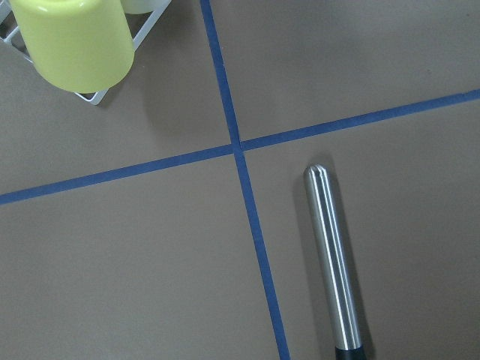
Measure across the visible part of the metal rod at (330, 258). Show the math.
True size ≈ 2.2 cm
Edge pixels: (320, 260), (343, 256)
Size in the image = √((343 - 320)² + (260 - 256)²) = 23 px
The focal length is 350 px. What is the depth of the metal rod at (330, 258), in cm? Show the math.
Depth = focal length · true size / size in the image = 350 · 2.2 / 23 = 33.5 cm
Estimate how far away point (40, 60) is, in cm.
23.6
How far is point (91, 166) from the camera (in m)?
0.35
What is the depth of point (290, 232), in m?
0.35
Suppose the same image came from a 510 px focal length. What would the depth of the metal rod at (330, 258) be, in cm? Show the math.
Depth = focal length · true size / size in the image = 510 · 2.2 / 23 = 48.8 cm
